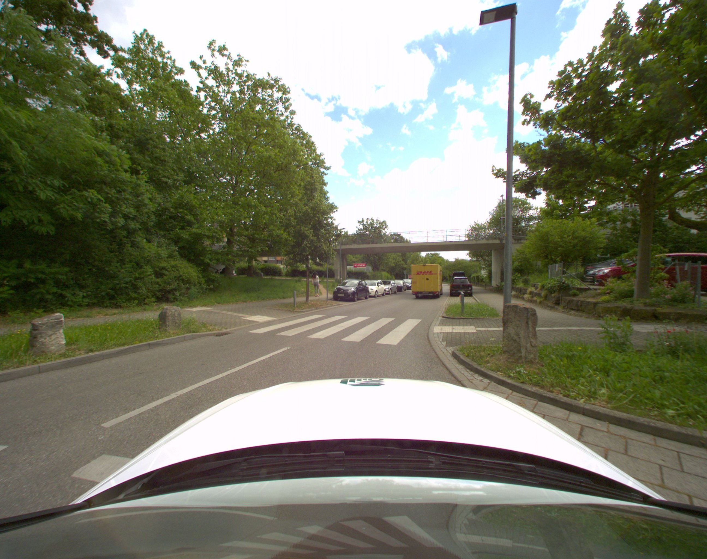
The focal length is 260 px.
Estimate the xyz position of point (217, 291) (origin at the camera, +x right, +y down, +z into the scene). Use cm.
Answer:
(-826, 79, 1549)

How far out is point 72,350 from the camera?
4984 mm

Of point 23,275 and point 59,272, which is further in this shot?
point 59,272

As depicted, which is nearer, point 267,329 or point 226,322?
point 267,329

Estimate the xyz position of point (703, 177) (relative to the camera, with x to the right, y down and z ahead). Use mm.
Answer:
(8754, -2523, 6704)

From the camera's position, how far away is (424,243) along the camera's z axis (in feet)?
94.4

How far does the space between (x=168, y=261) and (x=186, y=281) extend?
3.76ft

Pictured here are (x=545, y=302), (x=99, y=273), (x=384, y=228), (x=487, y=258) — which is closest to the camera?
(x=99, y=273)

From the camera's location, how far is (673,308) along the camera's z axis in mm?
6588

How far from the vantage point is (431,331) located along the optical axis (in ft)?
23.3

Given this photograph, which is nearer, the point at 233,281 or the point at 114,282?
the point at 114,282

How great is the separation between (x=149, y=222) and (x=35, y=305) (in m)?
4.77

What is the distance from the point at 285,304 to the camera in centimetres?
1333

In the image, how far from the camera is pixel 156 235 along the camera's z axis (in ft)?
41.1

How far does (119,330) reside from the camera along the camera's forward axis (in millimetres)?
6217

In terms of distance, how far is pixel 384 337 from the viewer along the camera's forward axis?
6595mm

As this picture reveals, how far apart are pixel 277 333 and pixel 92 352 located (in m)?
3.56

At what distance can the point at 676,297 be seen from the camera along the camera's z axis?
7092mm

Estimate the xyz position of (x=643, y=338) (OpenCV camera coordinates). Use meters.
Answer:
(4.63, 0.97, 4.29)

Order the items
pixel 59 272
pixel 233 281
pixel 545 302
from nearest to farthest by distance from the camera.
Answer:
pixel 59 272 < pixel 545 302 < pixel 233 281

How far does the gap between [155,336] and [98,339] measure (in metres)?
1.01

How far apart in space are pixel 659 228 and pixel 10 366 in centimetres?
3651

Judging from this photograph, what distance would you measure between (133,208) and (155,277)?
3066 mm
